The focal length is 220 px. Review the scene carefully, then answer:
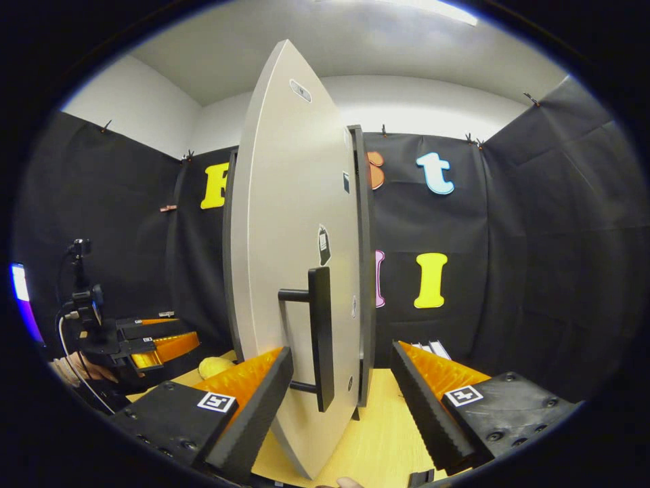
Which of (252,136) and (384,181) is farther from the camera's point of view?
(384,181)

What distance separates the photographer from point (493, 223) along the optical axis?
0.86 meters

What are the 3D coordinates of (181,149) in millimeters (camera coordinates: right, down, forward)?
(-1105, -827, 1254)

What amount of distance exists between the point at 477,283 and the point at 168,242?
174.3 centimetres

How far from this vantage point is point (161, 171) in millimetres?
1048

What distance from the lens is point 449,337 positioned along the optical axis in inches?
34.74

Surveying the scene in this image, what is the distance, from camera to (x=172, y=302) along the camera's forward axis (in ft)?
3.36

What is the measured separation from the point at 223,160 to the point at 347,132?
1050 millimetres

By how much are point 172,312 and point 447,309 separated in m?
1.53

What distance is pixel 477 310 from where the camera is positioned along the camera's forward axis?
0.87 m

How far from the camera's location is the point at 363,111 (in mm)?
1158

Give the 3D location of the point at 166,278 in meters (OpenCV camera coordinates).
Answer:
(-0.947, 0.222, 1.033)

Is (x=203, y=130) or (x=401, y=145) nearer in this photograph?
(x=401, y=145)

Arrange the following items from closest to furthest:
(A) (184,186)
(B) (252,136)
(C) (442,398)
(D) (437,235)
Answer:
(C) (442,398) → (B) (252,136) → (D) (437,235) → (A) (184,186)

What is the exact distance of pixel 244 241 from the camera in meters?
0.14

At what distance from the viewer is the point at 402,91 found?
3.720 feet

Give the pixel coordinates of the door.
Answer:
[284, 224]

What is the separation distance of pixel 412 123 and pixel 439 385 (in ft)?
4.76
